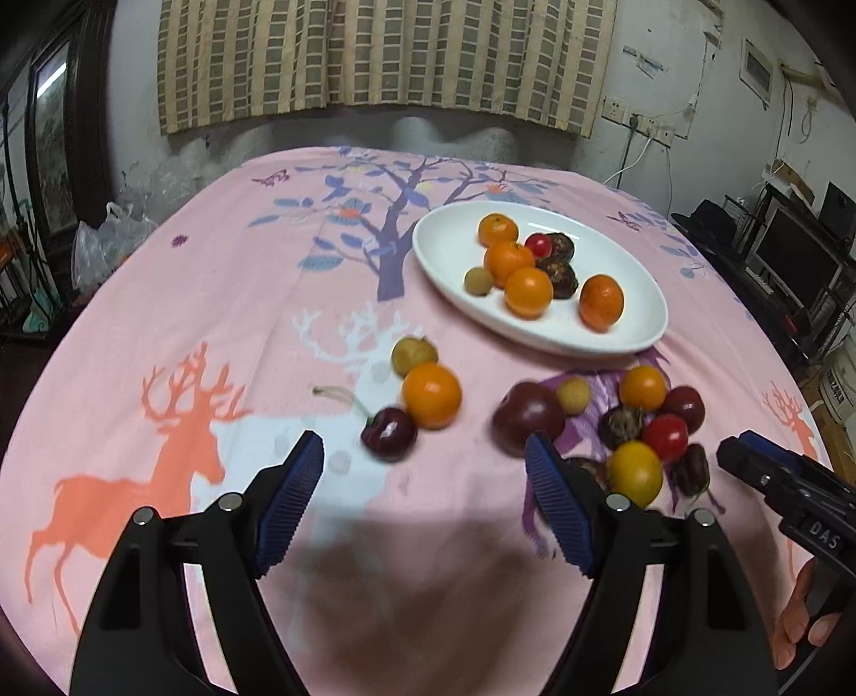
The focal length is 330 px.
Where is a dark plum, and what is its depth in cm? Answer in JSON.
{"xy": [528, 415], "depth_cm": 16.3}
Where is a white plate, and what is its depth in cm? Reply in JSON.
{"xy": [632, 279], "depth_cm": 30.5}
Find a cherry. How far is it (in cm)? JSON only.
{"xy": [389, 434], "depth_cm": 16.4}
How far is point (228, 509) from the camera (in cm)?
6.5
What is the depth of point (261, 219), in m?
0.349
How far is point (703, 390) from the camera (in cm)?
22.5
